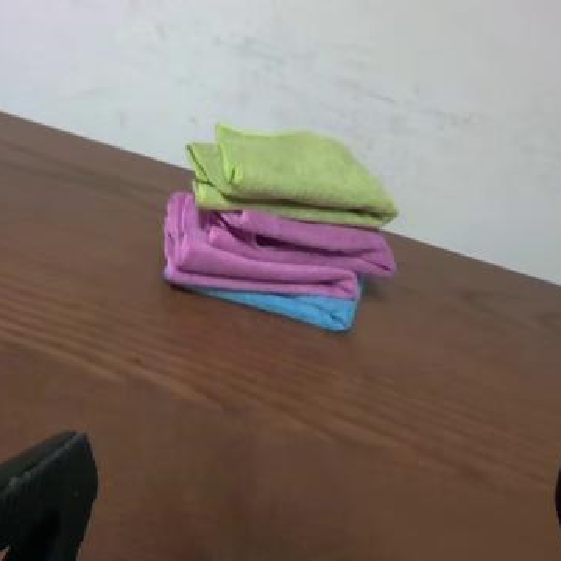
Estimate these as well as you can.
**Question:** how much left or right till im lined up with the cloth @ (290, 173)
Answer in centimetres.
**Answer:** Left 2.6 cm

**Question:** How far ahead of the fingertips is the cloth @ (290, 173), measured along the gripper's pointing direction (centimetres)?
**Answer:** 31.4 cm

